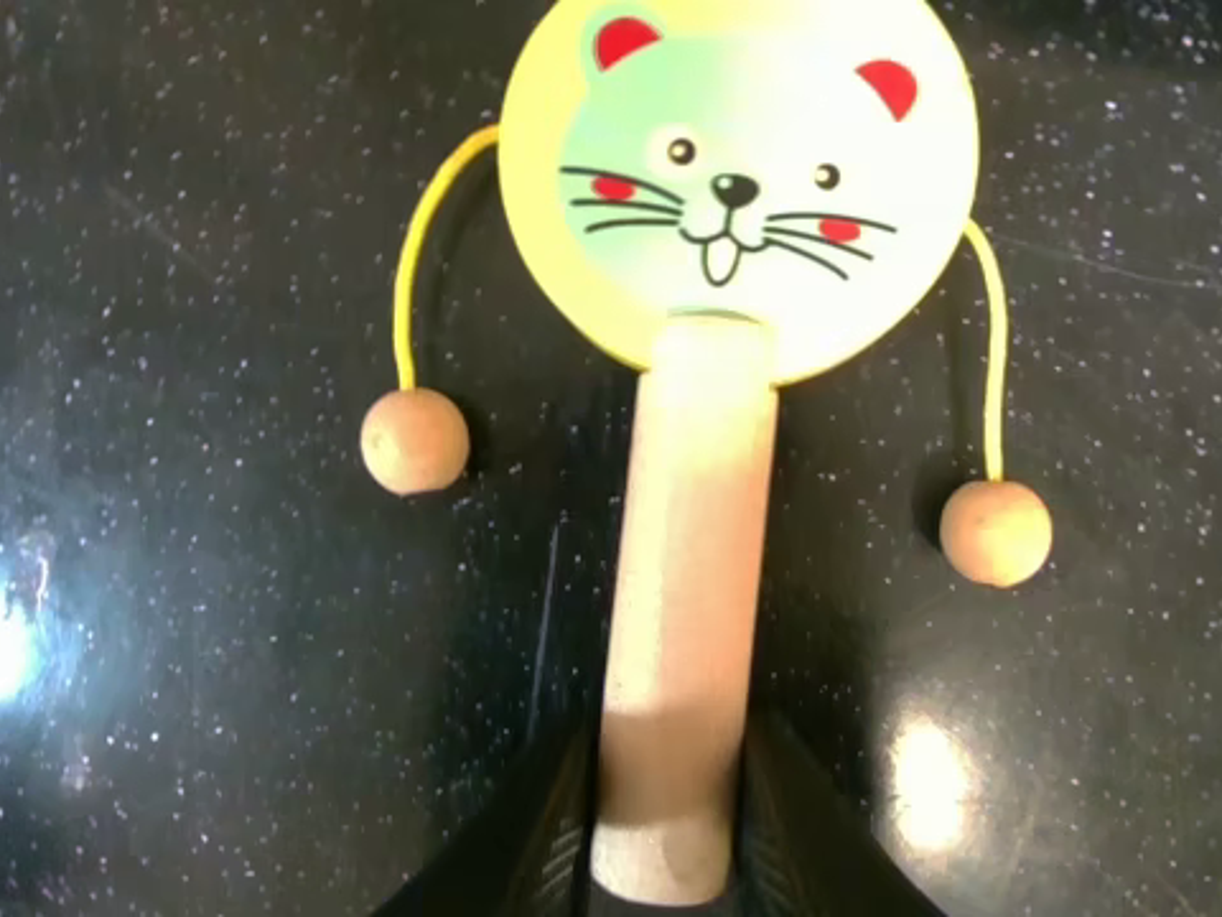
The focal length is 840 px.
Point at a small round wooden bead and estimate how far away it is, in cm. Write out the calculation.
Position in the image: (416, 431)
Opposite edges: (362, 443), (467, 443)
Apparent size = 467 - 362 = 105 px
True size ≈ 1.1 cm
Distance from the camera = focal length * true size / apparent size = 840 * 1.1 / 105 = 8.8 cm
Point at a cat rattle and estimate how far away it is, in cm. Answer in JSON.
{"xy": [737, 138], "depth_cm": 8.1}
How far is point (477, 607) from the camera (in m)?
0.10
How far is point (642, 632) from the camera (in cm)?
8.5
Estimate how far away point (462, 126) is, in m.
0.10
